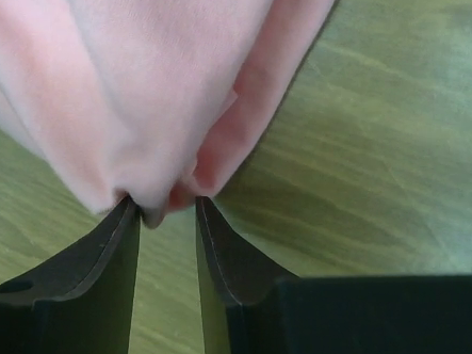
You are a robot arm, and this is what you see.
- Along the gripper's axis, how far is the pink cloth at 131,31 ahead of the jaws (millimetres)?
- 30 mm
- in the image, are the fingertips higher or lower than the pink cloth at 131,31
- lower
